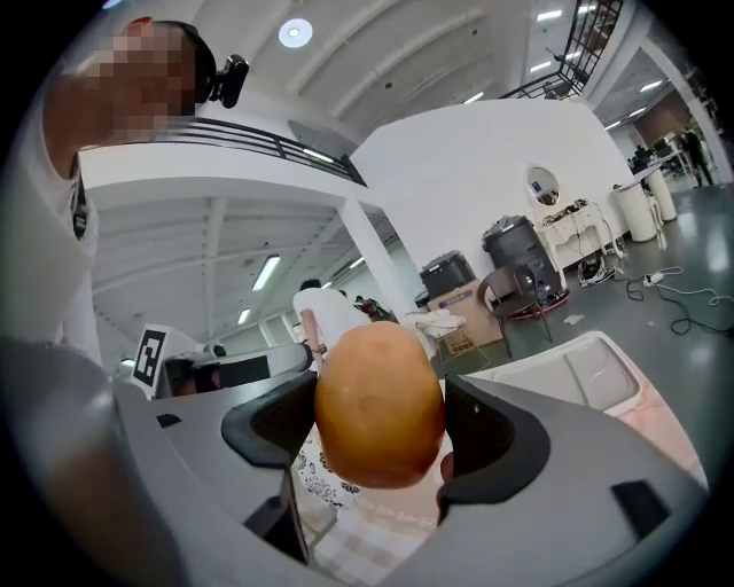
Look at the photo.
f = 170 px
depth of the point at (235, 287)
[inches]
110.2 in
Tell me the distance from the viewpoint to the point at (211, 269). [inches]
68.3 in
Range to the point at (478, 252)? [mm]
2114 mm
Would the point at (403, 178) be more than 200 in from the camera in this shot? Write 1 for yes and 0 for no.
0
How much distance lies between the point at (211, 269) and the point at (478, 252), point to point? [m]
3.536 m
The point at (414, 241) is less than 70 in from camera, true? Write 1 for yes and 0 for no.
0
